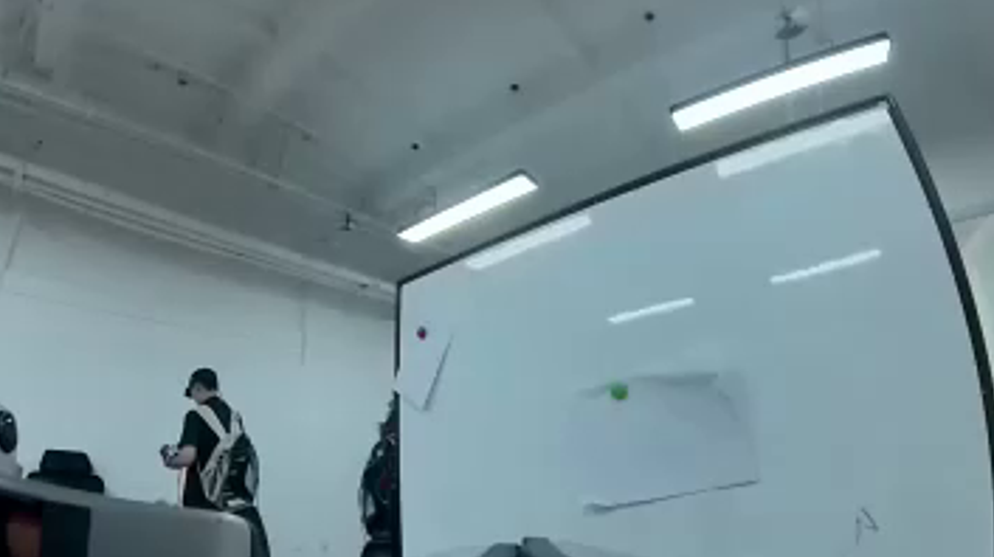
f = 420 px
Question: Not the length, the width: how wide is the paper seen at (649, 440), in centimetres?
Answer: 20.1

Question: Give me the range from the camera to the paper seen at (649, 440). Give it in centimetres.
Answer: 68.1

